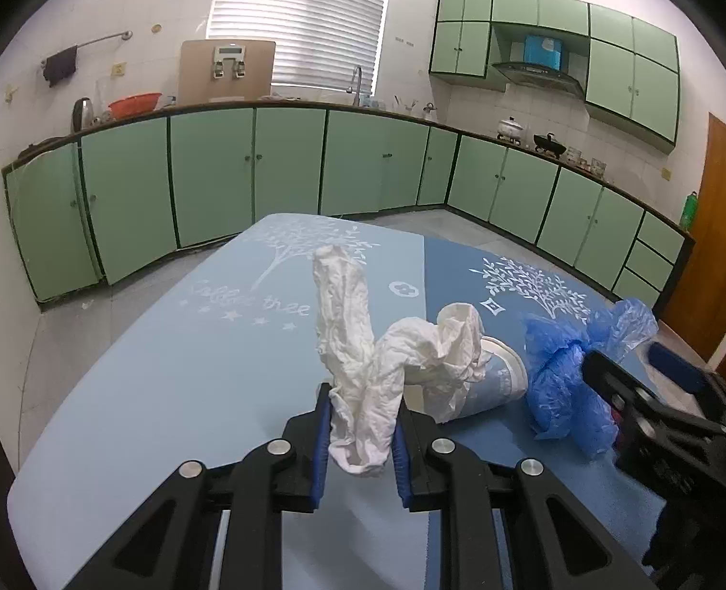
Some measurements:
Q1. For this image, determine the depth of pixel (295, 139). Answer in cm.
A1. 140.3 centimetres

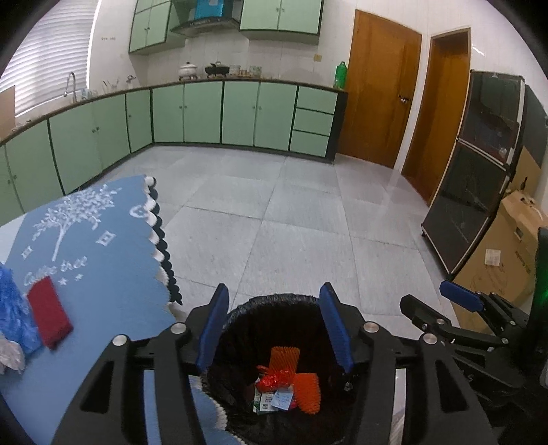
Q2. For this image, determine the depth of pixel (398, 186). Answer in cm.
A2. 187.5 centimetres

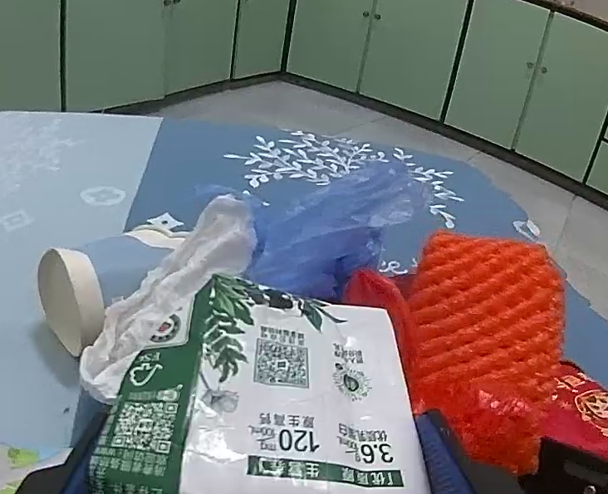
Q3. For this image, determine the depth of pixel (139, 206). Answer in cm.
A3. 34.4 centimetres

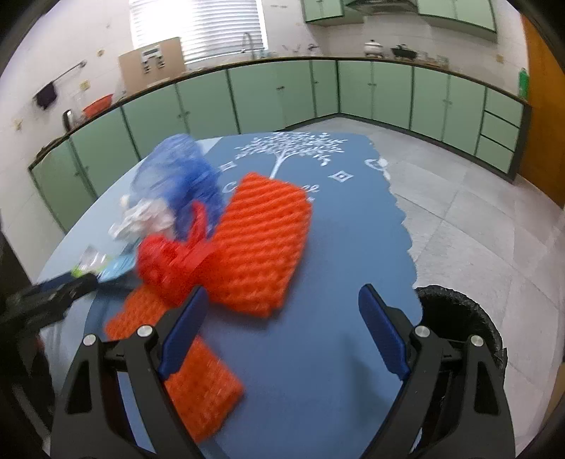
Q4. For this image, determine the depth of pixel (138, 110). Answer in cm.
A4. 109.8 centimetres

